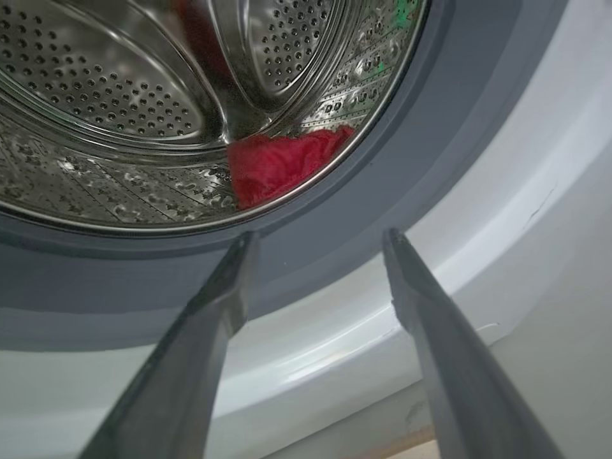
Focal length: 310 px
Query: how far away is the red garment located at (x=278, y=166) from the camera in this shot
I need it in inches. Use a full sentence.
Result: Seen from the camera, the red garment located at (x=278, y=166) lies at a depth of 11.6in.
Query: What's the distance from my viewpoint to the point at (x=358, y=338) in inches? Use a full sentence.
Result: From where the picture was taken, the point at (x=358, y=338) is about 10.3in away.
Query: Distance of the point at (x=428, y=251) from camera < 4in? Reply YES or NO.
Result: NO
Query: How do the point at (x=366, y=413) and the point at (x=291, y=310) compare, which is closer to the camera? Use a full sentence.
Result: Of the two, the point at (x=366, y=413) and the point at (x=291, y=310), the one nearest the camera is the point at (x=291, y=310).
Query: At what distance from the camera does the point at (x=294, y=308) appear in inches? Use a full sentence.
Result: The estimated depth of the point at (x=294, y=308) from the camera is 9.0in.
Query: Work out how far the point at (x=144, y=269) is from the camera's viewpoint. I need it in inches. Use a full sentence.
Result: In this image, the depth of the point at (x=144, y=269) is roughly 8.1in.
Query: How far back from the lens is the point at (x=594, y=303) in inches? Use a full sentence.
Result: As far as I can tell, the point at (x=594, y=303) is 18.9in from the camera.
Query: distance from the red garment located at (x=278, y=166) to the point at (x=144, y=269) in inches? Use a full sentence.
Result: Between the red garment located at (x=278, y=166) and the point at (x=144, y=269), the distance is 5.7in.
